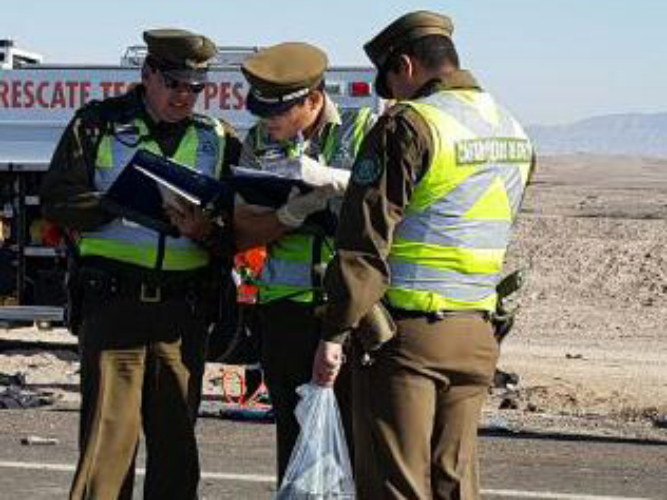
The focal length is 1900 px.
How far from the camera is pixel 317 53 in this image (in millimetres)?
6245

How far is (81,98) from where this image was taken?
17.7m

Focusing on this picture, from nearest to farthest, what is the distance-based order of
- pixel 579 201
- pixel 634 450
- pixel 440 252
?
pixel 440 252 < pixel 634 450 < pixel 579 201

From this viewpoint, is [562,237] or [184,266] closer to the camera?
[184,266]

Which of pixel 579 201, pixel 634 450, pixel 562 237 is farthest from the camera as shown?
pixel 579 201

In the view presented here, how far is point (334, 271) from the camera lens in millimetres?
5367

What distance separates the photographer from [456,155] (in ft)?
17.9

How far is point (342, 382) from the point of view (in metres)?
6.22

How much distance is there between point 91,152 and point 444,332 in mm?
1424

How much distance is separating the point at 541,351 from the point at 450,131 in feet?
48.5

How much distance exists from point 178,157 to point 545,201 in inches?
2076

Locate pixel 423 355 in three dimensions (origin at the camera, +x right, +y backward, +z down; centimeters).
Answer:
(26, -553, 31)

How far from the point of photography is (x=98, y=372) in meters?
6.27

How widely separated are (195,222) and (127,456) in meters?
0.84

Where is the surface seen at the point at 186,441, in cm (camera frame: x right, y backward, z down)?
(-50, -645, 65)

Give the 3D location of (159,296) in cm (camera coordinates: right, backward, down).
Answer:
(-58, -630, 15)

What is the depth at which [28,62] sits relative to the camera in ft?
59.9

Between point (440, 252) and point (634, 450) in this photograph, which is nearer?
point (440, 252)

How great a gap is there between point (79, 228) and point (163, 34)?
27.4 inches

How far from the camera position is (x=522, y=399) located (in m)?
14.7

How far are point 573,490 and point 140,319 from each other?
357 centimetres

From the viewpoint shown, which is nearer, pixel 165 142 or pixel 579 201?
pixel 165 142

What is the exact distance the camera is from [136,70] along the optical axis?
690 inches
